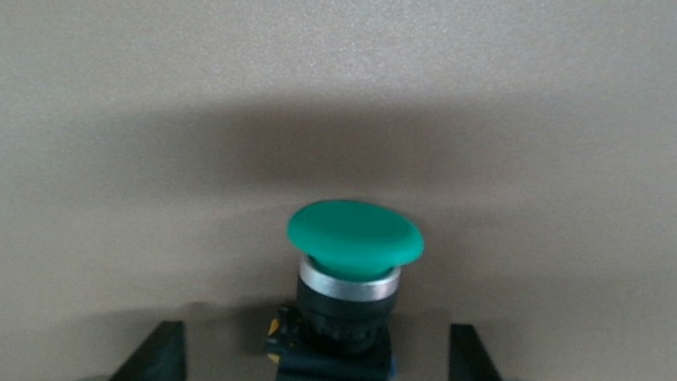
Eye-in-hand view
<question>Point to the green-capped black push button, then give the depth in centimeters. Answer "n/a" if you can't see it.</question>
<answer><348, 292>, 12.6 cm</answer>
